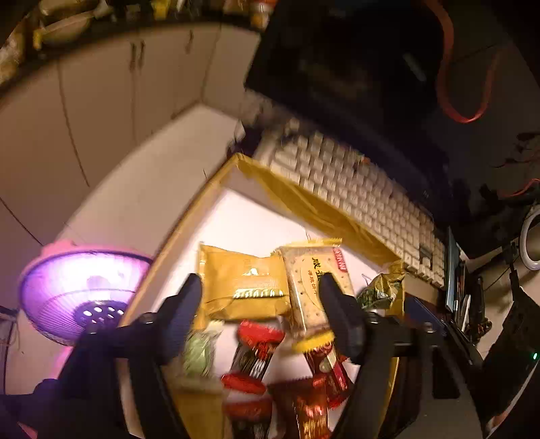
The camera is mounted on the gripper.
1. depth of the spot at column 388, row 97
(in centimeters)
approx. 20.0cm
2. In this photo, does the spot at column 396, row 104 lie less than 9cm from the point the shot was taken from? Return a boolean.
false
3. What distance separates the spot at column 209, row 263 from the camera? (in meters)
approx. 0.146m
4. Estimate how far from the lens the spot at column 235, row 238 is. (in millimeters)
approx. 188mm
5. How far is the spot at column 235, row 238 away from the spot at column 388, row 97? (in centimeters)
approx. 26.1cm
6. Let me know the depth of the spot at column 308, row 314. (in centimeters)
approx. 15.0cm
